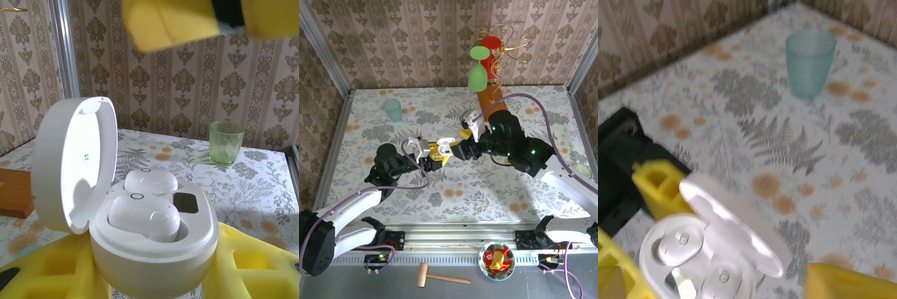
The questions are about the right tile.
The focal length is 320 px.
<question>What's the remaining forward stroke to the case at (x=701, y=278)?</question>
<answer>3.9 centimeters</answer>
